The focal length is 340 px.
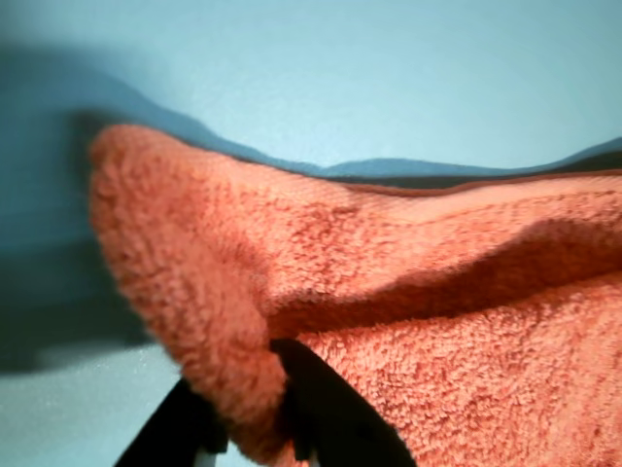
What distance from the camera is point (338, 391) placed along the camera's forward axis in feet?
0.289

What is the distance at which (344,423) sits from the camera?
78mm

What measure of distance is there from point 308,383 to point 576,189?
4.27 inches

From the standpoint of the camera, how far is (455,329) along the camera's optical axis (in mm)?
119

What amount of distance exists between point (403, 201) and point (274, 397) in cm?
6.8

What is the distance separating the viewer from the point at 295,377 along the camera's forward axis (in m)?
0.093

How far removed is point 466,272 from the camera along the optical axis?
120mm

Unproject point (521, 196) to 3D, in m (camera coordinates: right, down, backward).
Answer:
(0.077, -0.019, -0.109)

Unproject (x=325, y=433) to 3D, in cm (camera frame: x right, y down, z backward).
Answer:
(0.9, 4.0, -7.5)

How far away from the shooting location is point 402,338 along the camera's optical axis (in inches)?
4.67

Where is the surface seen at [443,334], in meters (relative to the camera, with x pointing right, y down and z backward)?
(0.056, 0.028, -0.119)

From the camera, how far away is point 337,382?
0.301 feet

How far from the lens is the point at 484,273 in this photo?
12.2 centimetres

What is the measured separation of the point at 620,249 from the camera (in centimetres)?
12.1
